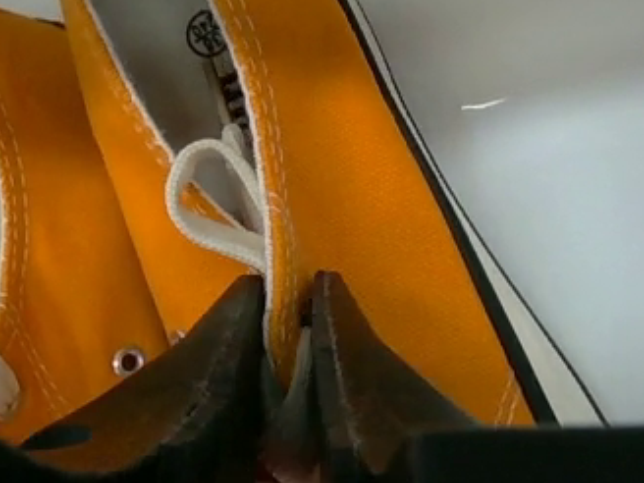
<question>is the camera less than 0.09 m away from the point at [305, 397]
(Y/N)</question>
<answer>N.</answer>
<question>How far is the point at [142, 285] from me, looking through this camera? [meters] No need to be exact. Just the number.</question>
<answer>0.18</answer>
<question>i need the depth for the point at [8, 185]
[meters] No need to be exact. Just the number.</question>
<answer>0.17</answer>
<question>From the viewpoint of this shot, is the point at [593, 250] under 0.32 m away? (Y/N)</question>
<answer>Y.</answer>
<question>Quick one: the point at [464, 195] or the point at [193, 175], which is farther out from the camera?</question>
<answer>point at [464, 195]</answer>
